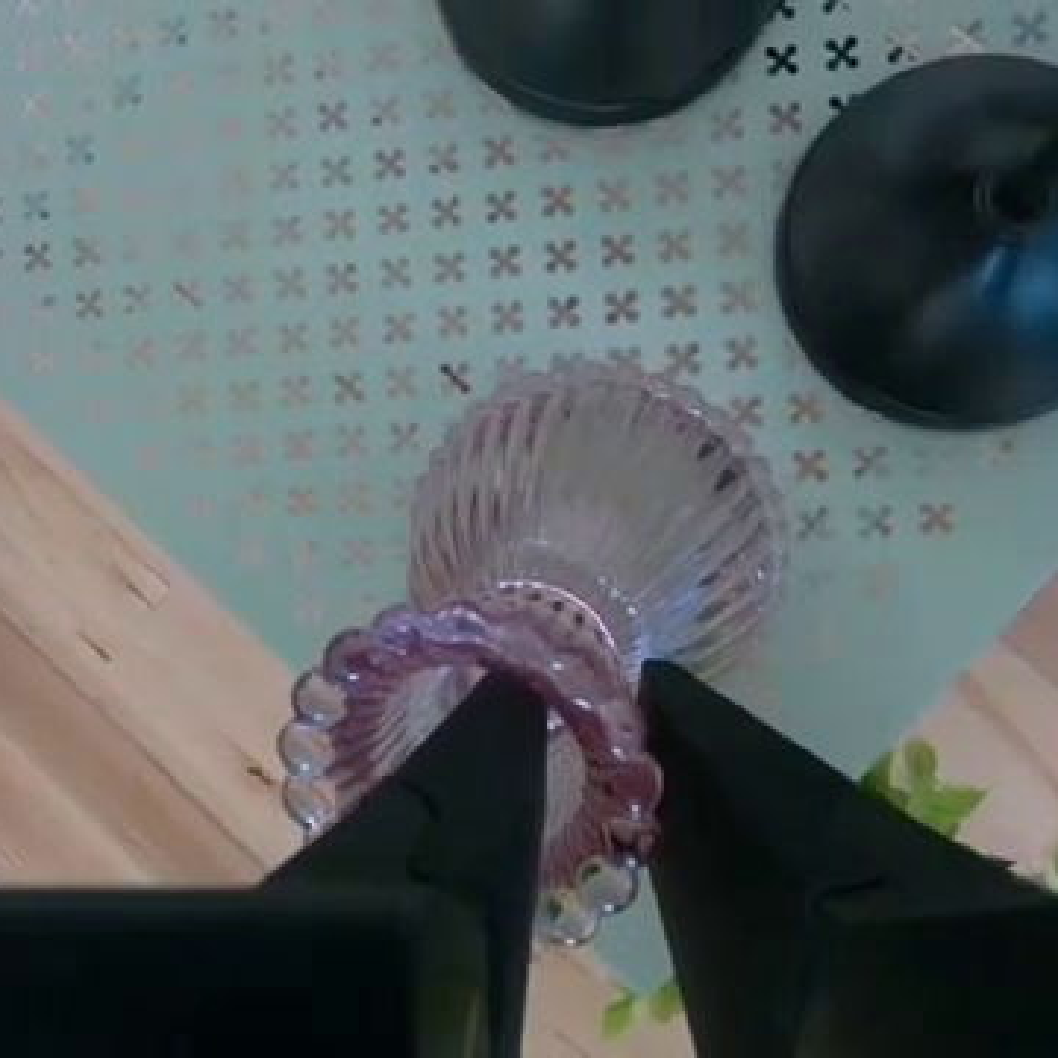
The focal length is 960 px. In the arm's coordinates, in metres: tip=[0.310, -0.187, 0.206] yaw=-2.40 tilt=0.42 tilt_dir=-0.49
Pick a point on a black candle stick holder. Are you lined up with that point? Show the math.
Black candle stick holder: at (974, 265)
Spot straight below the gripper: (617, 643)
Offset right in the image ≈ 0.058 m
Offset up in the image ≈ 0.065 m
Image right, in the arm's axes = (cos(yaw), sin(yaw)) = (cos(-2.40), sin(-2.40)) = (-0.737, -0.675)
Image up, in the arm's axes = (-sin(yaw), cos(yaw)) = (0.675, -0.737)
Move = offset right × image right + offset up × image up = 0.058 × (-0.737, -0.675) + 0.065 × (0.675, -0.737) = (0.001, -0.087) m
Goal = tip + move = (0.310, -0.187) + (0.001, -0.087) = (0.311, -0.274) m
Distance to move = √(0.001² + (-0.087)²) = 0.087 m
Lined up (within 0.02 m)? 0.087 ≥ 0.02, so no
